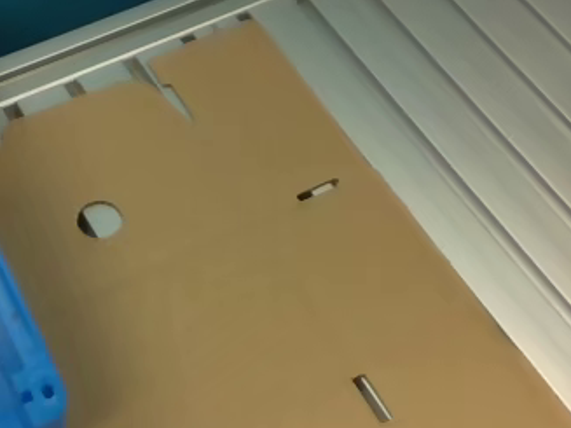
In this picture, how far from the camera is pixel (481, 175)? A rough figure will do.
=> 63 centimetres
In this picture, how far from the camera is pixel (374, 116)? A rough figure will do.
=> 65 centimetres
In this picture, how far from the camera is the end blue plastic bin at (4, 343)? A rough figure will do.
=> 44 centimetres
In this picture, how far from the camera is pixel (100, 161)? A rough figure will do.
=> 61 centimetres
